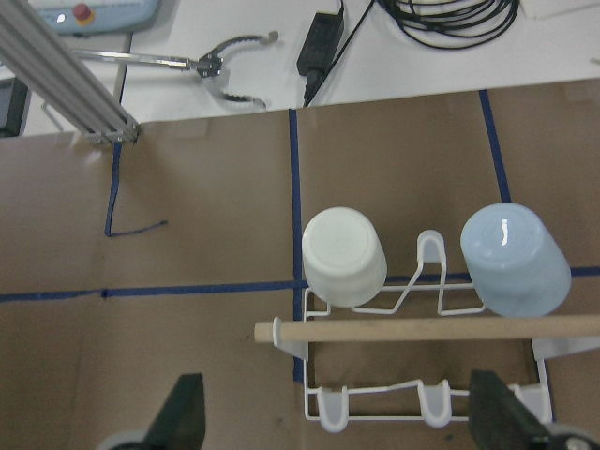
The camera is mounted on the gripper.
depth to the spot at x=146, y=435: 0.11 m
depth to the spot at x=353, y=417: 0.42 m
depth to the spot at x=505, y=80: 0.61 m
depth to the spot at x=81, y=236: 0.55 m
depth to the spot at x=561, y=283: 0.33 m
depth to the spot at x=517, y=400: 0.12 m
